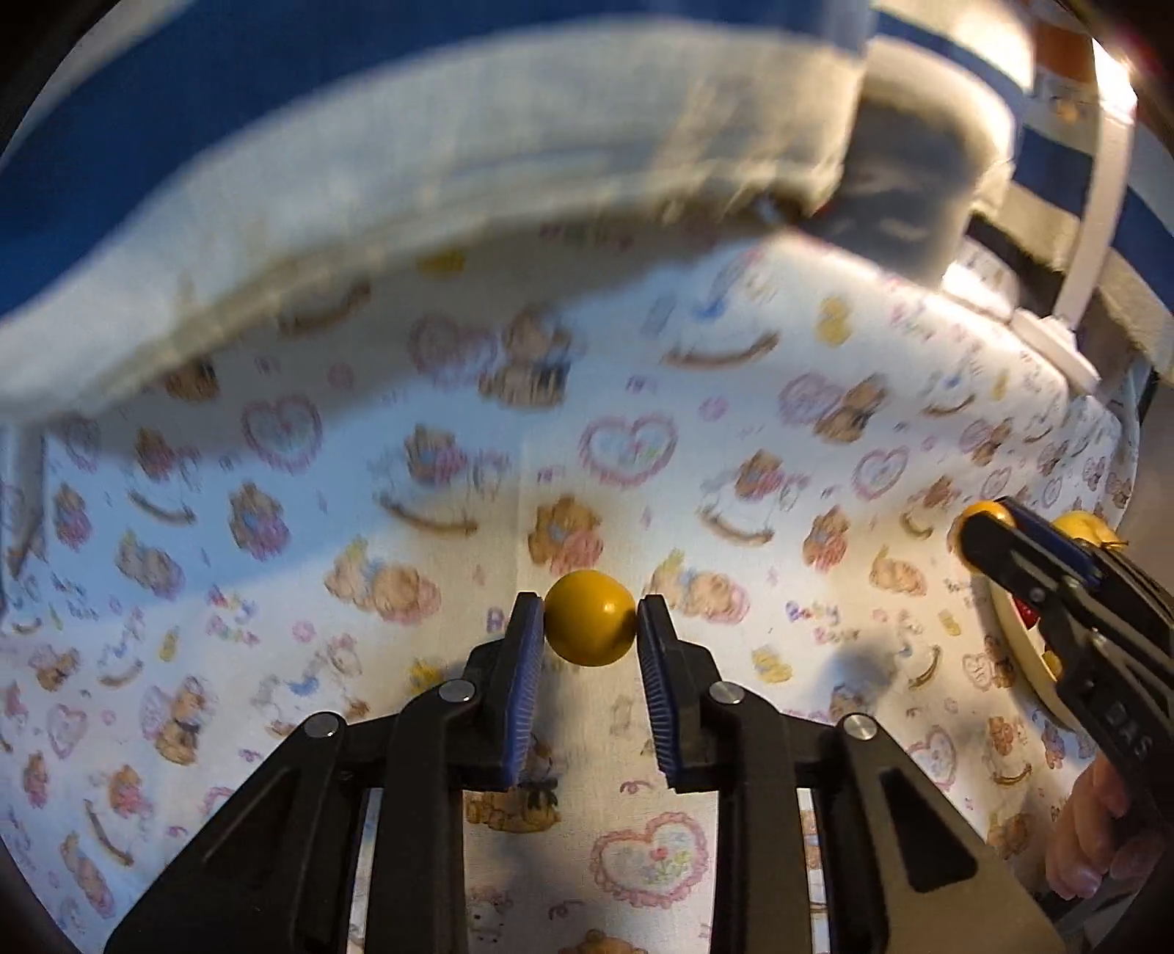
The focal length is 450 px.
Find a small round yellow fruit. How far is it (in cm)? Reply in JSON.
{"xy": [591, 621], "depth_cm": 11.6}
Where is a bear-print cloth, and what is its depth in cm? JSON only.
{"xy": [410, 514], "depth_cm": 15.9}
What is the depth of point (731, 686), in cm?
7.7
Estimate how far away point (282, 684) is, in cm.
12.5
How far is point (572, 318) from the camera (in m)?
0.12
